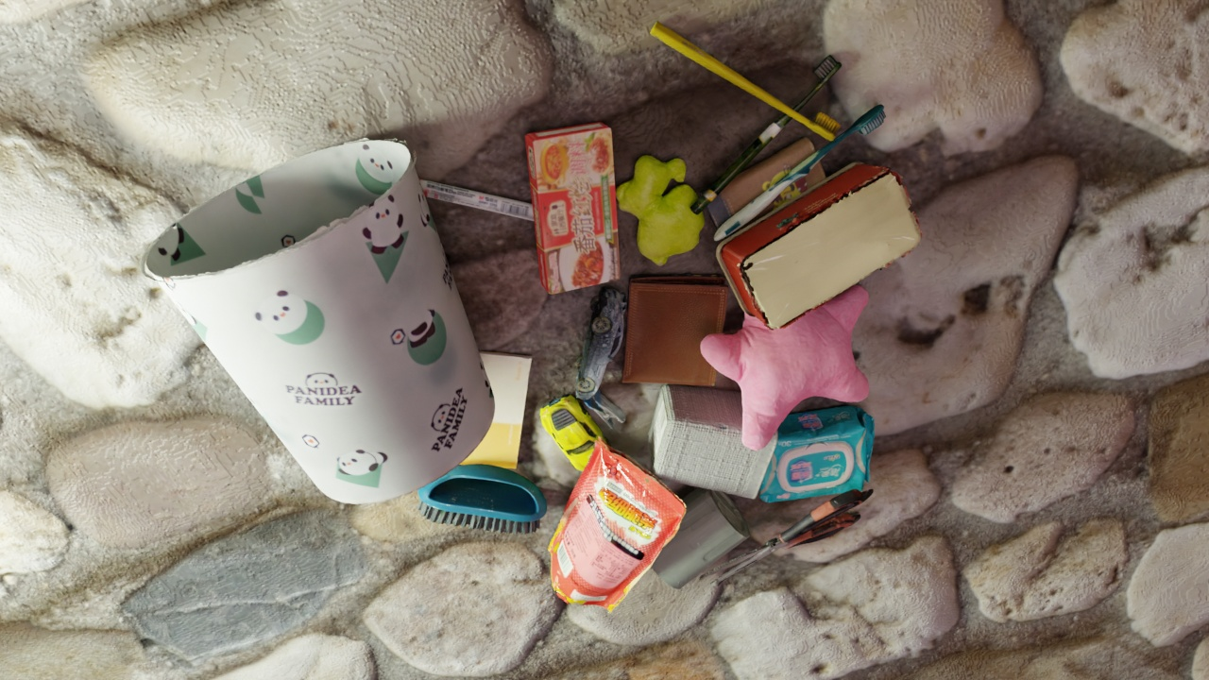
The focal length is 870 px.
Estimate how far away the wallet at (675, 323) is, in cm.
89.1
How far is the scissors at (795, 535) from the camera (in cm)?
100.1
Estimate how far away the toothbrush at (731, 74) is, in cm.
76.4
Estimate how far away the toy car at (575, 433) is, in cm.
94.4
